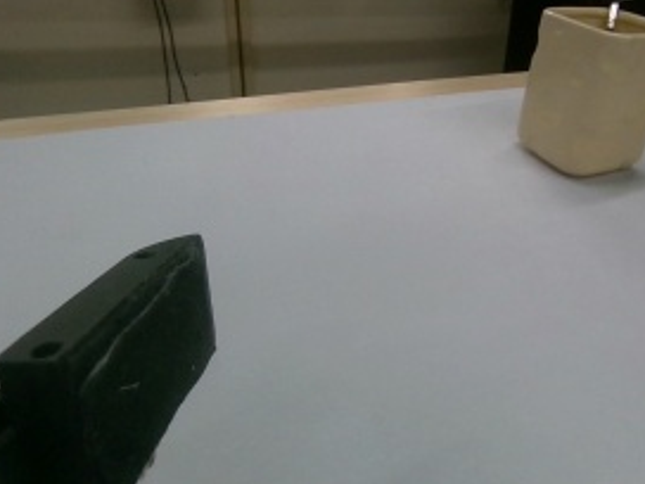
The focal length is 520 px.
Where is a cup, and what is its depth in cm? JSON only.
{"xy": [601, 72], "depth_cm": 34.5}
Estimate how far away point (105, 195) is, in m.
0.32
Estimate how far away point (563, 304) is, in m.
0.27
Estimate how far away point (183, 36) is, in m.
1.36
